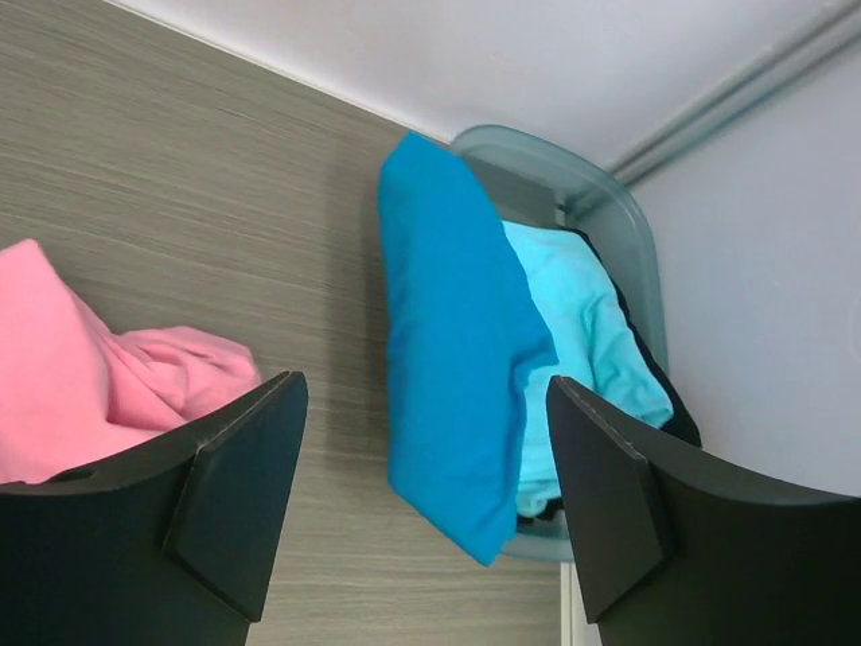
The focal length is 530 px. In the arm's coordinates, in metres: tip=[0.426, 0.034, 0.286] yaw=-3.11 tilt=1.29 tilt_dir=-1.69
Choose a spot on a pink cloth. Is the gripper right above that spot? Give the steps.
Pink cloth: at (88, 393)
Spot straight below the gripper: (256, 473)
Gap right in the image: about -0.109 m
Gap up in the image: about 0.037 m
Image right, in the arm's axes = (cos(yaw), sin(yaw)) = (cos(-3.11), sin(-3.11)) = (-1.000, -0.032)
Image up, in the arm's axes = (-sin(yaw), cos(yaw)) = (0.032, -1.000)
Move = gap right * image right + gap up * image up = -0.109 * (-1.000, -0.032) + 0.037 * (0.032, -1.000) = (0.110, -0.034) m
Target = tip + move = (0.426, 0.034) + (0.110, -0.034) = (0.536, 0.000) m
Length of the move = sqrt(0.110^2 + (-0.034)^2) = 0.115 m
Lined up (within 0.02 m)? 0.115 >= 0.02, so no
